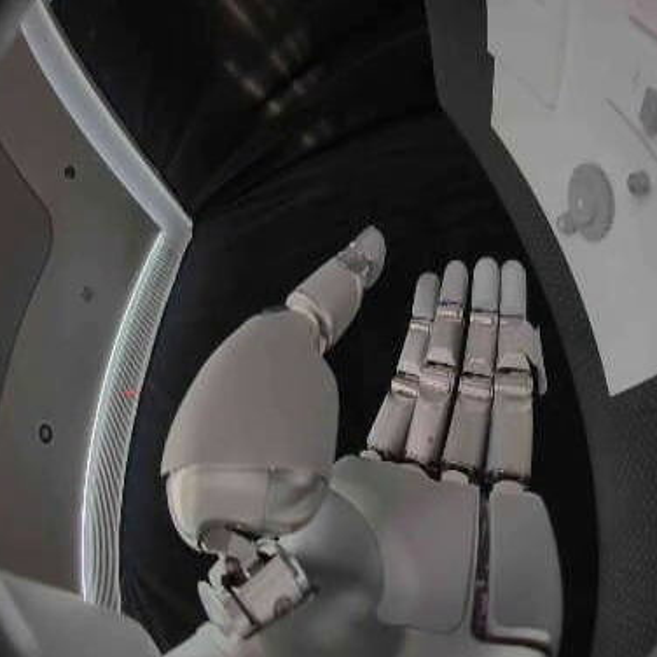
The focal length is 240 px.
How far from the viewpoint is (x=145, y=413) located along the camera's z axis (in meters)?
1.20

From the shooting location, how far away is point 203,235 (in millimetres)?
1486

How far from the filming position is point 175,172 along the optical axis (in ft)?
4.15

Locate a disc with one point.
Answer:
(587, 200)

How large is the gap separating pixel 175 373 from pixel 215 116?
111.2 cm

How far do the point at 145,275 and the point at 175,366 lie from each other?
57.7 centimetres

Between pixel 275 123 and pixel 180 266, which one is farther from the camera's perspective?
pixel 180 266

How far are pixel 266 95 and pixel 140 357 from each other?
141.1 cm

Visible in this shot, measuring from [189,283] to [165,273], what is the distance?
0.26 meters

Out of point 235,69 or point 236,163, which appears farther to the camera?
point 236,163

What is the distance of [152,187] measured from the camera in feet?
4.22

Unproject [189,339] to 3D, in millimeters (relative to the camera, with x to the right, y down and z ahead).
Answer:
(-771, 53, 1214)

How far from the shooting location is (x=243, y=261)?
1.20 m

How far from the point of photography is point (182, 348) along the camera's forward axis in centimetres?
122.3

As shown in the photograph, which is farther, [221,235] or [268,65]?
[221,235]

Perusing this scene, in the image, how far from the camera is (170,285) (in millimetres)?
1463

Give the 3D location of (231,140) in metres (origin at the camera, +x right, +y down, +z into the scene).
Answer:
(-0.543, -0.803, 1.094)

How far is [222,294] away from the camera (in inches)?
47.20
